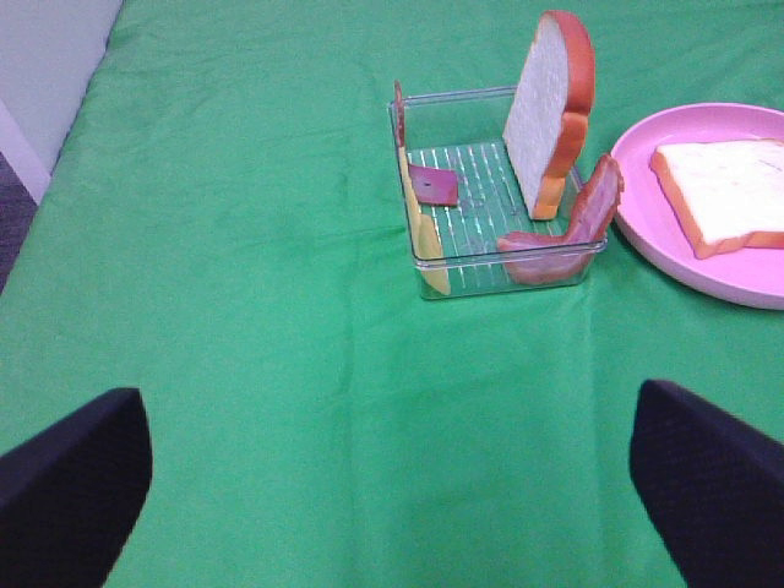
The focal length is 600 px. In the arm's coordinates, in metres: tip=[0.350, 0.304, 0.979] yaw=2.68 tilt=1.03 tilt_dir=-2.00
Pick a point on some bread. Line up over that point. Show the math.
Bread: at (723, 186)
Going straight down, the gripper lands: below the image
Offset right in the image ≈ 0.249 m
Offset up in the image ≈ 0.286 m
Image right, in the arm's axes = (cos(yaw), sin(yaw)) = (cos(2.68), sin(2.68)) = (-0.895, 0.445)
Image up, in the arm's axes = (-sin(yaw), cos(yaw)) = (-0.445, -0.895)
Move = offset right · image right + offset up · image up = 0.249 · (-0.895, 0.445) + 0.286 · (-0.445, -0.895) = (-0.350, -0.145) m
New position = tip + move = (0.350, 0.304) + (-0.350, -0.145) = (0.000, 0.159) m
Distance to move = √((-0.350)² + (-0.145)²) = 0.379 m
Lined up before moving (within 0.02 m)? 0.379 ≥ 0.02, so no
